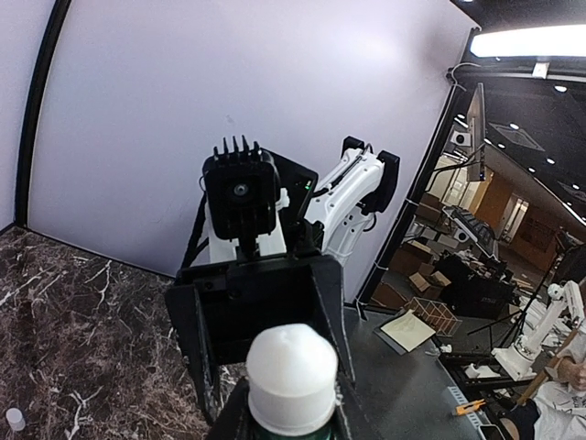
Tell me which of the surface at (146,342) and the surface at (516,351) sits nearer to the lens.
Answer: the surface at (146,342)
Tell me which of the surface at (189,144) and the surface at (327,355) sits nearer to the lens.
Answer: the surface at (327,355)
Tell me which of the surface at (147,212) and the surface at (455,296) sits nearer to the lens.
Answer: the surface at (147,212)
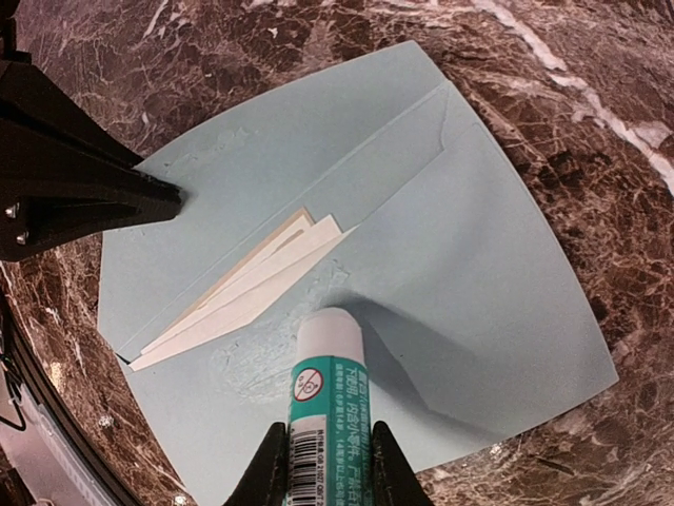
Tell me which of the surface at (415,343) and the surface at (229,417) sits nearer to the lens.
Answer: the surface at (415,343)
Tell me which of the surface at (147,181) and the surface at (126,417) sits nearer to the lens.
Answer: the surface at (147,181)
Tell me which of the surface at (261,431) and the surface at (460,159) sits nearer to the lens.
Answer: the surface at (460,159)
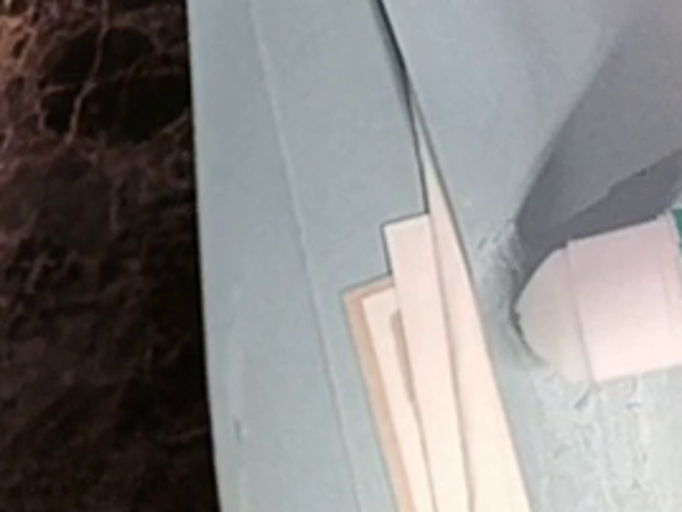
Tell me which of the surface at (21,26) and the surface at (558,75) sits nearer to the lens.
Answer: the surface at (21,26)
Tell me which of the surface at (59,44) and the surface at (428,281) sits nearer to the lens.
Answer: the surface at (59,44)
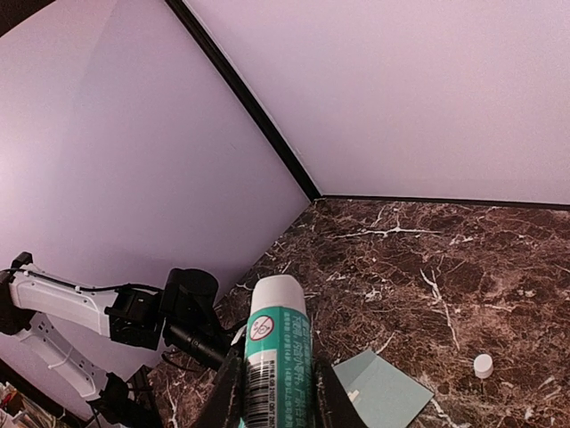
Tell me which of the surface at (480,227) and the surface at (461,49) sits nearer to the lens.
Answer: the surface at (461,49)
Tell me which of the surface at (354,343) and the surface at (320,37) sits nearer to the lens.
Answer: the surface at (354,343)
